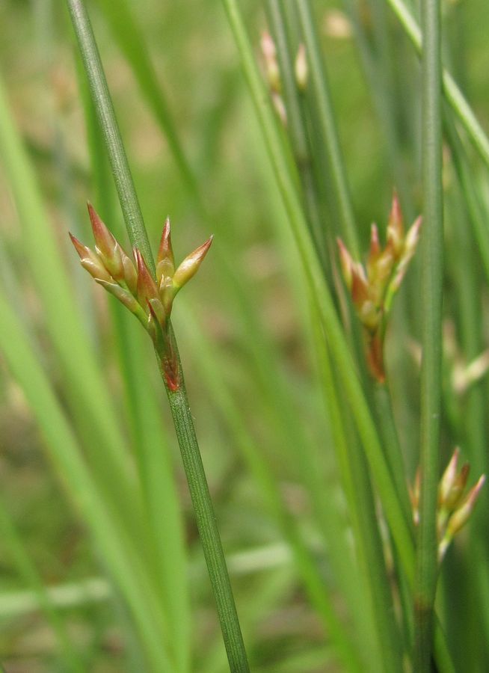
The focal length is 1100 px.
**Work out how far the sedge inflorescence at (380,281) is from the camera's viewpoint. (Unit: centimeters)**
The sedge inflorescence at (380,281) sits about 6.4 centimeters away.

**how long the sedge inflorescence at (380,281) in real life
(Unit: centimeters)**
It measures roughly 1.1 centimeters.

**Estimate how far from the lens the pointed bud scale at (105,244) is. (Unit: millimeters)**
55 millimeters from the camera.

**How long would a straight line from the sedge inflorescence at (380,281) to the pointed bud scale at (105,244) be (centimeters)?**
Somewhere around 1.8 centimeters.

